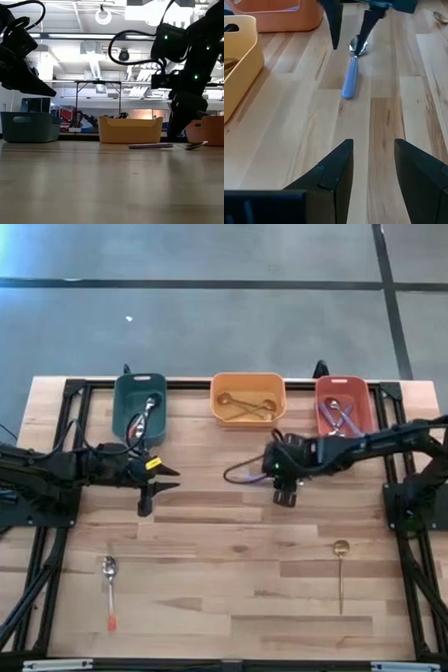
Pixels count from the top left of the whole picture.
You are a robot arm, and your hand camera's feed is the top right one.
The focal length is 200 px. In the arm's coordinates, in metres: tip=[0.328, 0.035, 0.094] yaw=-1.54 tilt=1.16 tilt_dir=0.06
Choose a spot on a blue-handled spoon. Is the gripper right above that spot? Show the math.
Blue-handled spoon: at (351, 78)
Where the gripper would land: (377, 218)
Offset right in the picture ≈ -0.026 m
Offset up in the picture ≈ 0.200 m
Picture right, in the arm's axes = (cos(yaw), sin(yaw)) = (cos(-1.54), sin(-1.54)) = (0.031, -1.000)
Picture up, in the arm's axes = (-sin(yaw), cos(yaw)) = (1.000, 0.031)
Move = offset right · picture right + offset up · picture up = -0.026 · (0.031, -1.000) + 0.200 · (1.000, 0.031) = (0.199, 0.032) m
Goal = tip + move = (0.328, 0.035) + (0.199, 0.032) = (0.527, 0.067) m
Length of the move = √(0.199² + 0.032²) = 0.202 m
Lined up (within 0.02 m)? 0.202 ≥ 0.02, so no
